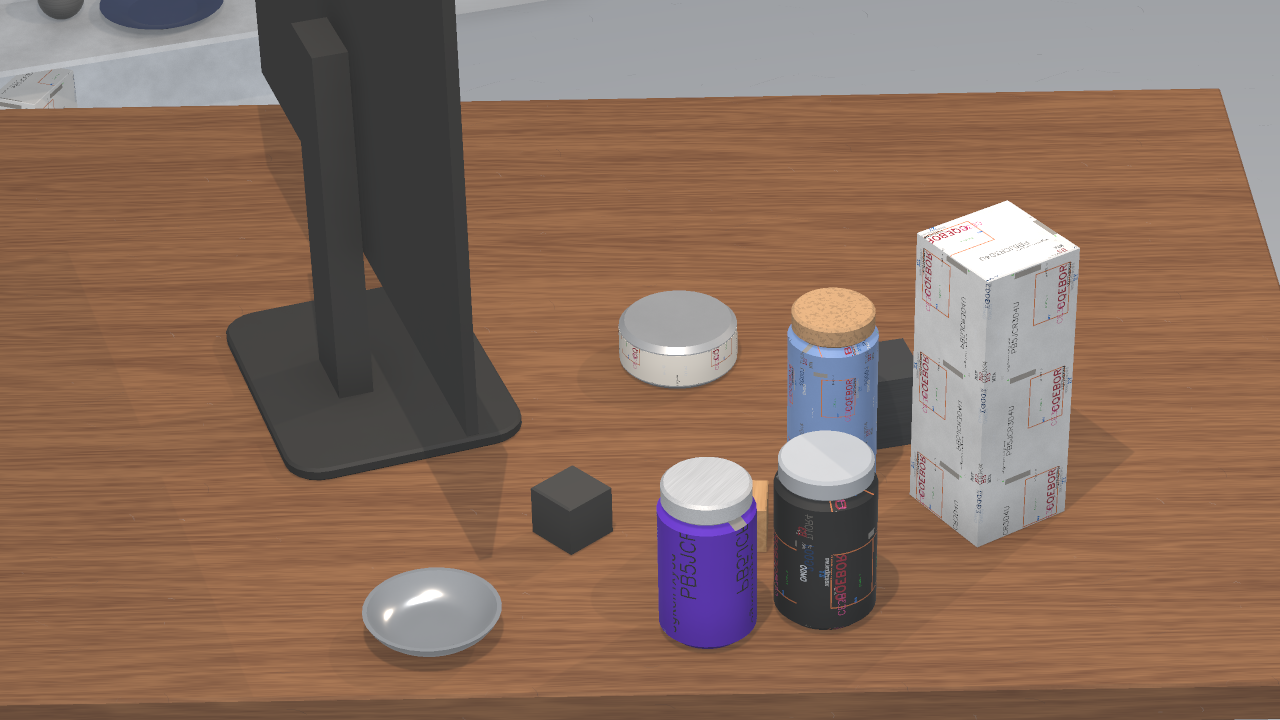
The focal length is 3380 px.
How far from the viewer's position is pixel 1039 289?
2154mm

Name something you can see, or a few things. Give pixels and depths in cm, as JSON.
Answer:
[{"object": "bowl", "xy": [432, 611], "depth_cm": 218.2}, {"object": "cube", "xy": [571, 510], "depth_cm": 221.8}]

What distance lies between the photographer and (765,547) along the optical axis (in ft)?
7.328

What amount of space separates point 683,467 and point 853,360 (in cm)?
16.0

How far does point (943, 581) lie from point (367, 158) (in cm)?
47.6

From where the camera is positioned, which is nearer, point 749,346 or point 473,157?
point 749,346

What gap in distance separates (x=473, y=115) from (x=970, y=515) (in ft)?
2.305

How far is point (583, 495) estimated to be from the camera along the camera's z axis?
2.230m

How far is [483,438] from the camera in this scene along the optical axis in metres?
2.343

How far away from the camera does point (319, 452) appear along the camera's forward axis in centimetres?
232.9

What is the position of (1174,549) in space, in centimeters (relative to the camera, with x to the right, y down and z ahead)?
(35.3, 12.5, 223.0)

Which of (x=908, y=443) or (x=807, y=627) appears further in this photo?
(x=908, y=443)

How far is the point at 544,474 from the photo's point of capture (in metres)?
2.319

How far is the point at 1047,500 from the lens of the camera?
7.394 ft

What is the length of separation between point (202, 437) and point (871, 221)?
56.2cm

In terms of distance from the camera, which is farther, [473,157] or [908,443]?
[473,157]

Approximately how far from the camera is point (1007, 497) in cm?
222.9

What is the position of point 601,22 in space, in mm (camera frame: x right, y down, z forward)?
(-53, -460, 4607)
